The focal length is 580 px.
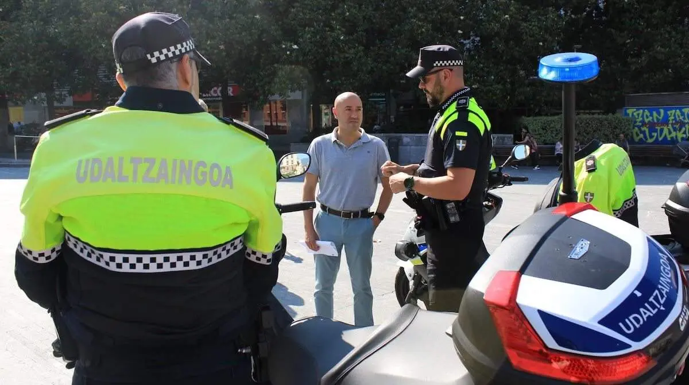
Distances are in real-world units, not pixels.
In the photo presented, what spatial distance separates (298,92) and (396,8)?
30.8 ft

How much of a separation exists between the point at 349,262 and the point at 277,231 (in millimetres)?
2306

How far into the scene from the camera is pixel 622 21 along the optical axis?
2019 centimetres

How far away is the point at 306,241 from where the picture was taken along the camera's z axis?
152 inches

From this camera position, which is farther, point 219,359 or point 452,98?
point 452,98

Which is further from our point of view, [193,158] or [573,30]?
[573,30]

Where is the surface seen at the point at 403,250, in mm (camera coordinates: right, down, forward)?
(391, 384, 3842)

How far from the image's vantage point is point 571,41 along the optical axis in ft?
71.5

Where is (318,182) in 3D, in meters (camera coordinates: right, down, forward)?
(-0.19, -0.07, 4.23)

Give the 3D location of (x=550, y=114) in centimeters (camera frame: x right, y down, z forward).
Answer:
(773, -291, 2186)

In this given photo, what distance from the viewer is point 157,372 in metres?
1.61

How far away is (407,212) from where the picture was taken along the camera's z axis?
31.4 feet

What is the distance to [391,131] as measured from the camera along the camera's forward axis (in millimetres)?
23312

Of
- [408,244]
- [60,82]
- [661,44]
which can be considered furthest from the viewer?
[60,82]

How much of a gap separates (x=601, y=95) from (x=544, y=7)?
3.73 m

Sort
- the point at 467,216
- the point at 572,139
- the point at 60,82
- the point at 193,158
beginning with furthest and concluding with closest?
the point at 60,82, the point at 467,216, the point at 572,139, the point at 193,158

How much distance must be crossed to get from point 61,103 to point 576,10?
71.5ft

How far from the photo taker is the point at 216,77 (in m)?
22.3

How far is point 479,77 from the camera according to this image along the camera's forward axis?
1992 centimetres

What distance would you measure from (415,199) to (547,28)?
728 inches

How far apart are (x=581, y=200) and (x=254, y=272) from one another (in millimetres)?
2082

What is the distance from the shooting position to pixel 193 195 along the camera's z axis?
4.99 feet

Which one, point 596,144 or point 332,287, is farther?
point 332,287
